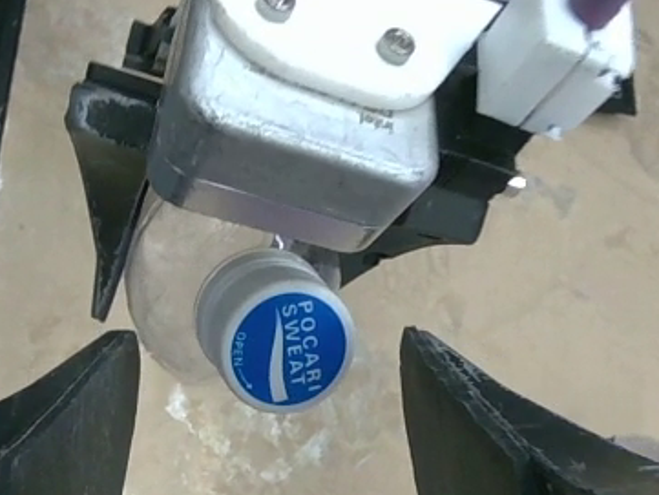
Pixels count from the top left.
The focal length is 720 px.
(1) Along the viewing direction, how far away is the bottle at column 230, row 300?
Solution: about 14.6 centimeters
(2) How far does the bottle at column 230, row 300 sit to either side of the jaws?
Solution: left 0.8 centimeters
